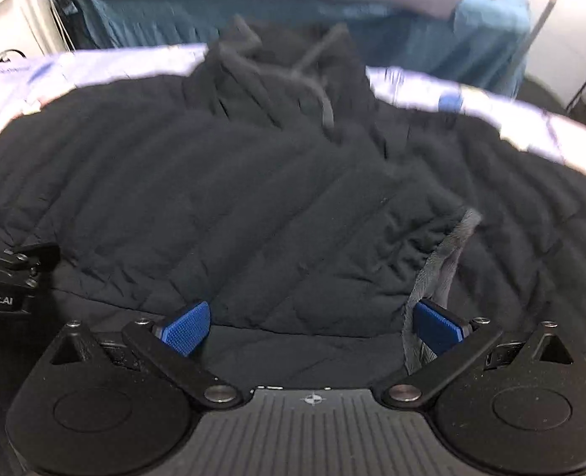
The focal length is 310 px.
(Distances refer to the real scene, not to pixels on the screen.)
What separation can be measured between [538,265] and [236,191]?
0.579 feet

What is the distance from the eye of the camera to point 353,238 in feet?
0.512

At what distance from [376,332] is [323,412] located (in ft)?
0.356

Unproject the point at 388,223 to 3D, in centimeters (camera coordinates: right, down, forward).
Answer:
(4.8, -0.7, 15.4)

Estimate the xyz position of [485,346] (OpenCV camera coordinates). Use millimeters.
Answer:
(52, 30, 70)

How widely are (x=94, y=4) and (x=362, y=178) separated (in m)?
1.286

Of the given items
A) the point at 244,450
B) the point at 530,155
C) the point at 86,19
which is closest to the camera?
the point at 244,450

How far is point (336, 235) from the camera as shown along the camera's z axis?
157 mm

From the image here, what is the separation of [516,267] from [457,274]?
0.122 ft

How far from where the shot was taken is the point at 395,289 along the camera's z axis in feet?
0.495

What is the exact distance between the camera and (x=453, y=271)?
0.487 ft

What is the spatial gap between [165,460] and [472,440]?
0.166ft

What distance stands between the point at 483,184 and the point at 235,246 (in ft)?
0.466

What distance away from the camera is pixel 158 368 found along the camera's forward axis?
6.7cm

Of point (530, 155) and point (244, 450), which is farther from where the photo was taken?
point (530, 155)

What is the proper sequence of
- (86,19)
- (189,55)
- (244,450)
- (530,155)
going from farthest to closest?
(86,19) → (189,55) → (530,155) → (244,450)

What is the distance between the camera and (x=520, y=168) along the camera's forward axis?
14.8 cm

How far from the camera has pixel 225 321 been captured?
159mm

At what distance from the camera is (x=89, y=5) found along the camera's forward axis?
74.9 cm

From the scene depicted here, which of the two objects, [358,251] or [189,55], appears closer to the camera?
[358,251]

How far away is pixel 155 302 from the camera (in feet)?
0.528

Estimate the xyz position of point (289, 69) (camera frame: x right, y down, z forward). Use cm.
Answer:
(-0.5, -14.5, 24.4)
